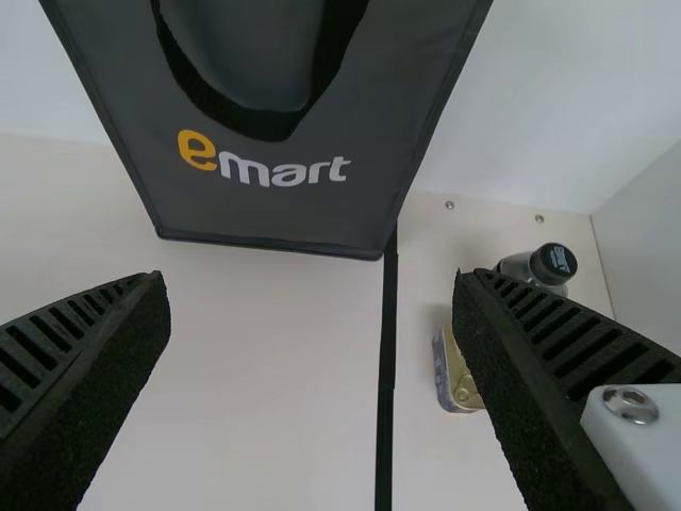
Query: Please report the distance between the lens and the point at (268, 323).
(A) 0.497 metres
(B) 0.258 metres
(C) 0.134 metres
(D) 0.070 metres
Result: (A)
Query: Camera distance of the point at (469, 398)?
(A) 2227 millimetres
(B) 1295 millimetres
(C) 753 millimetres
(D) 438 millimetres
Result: (D)
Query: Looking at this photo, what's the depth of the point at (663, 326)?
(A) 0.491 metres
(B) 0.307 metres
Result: (A)
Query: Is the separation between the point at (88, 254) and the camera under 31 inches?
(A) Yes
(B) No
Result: (A)
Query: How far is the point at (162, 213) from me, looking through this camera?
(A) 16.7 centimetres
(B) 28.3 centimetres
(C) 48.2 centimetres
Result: (C)
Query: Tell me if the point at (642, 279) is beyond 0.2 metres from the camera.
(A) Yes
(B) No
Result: (A)
